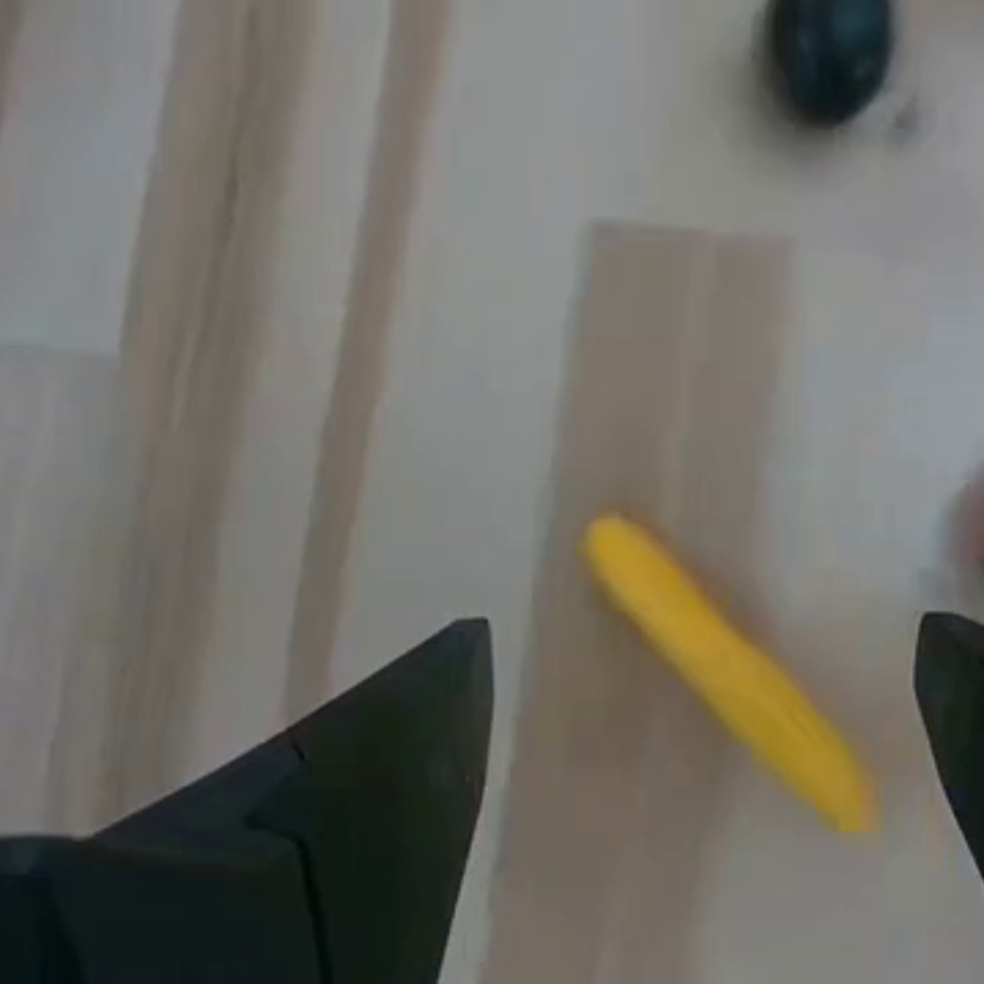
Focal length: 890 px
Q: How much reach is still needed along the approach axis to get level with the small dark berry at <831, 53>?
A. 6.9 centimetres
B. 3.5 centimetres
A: A.
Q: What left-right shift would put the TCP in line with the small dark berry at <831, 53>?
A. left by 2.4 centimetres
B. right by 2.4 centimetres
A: B.
